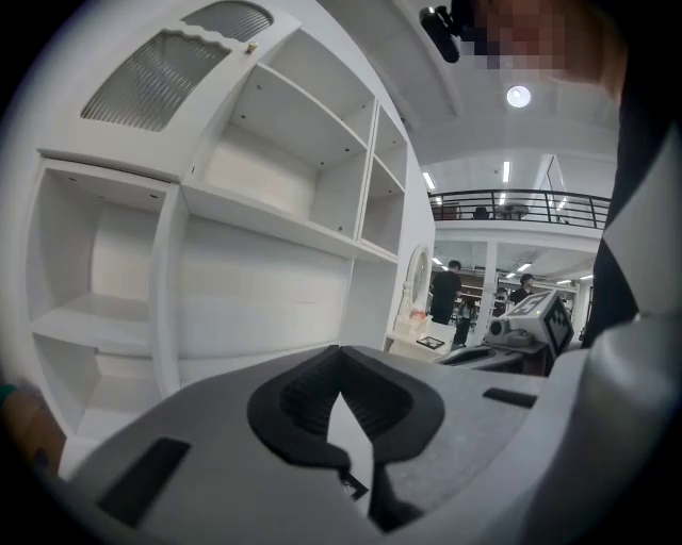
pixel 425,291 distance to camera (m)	1.881
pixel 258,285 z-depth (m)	0.505
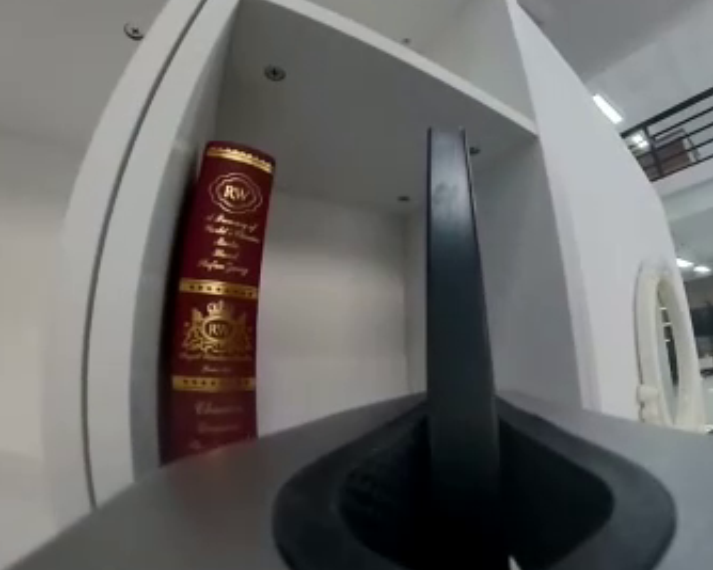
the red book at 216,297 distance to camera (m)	0.176
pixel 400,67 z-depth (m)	0.191
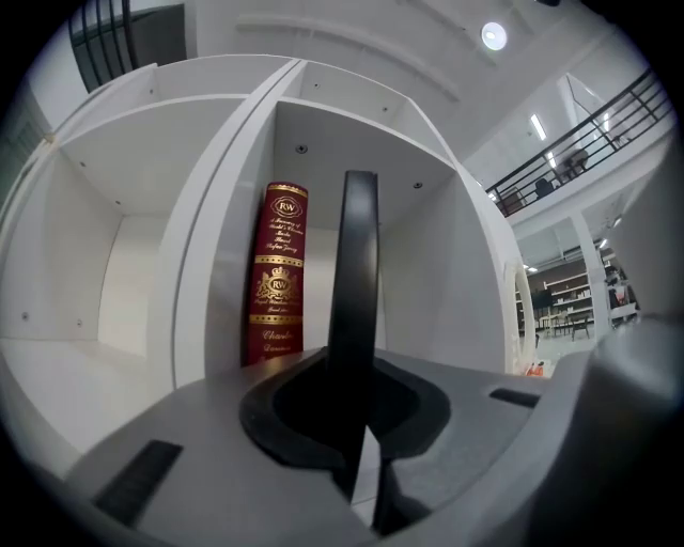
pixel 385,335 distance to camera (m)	0.341
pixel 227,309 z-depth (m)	0.082
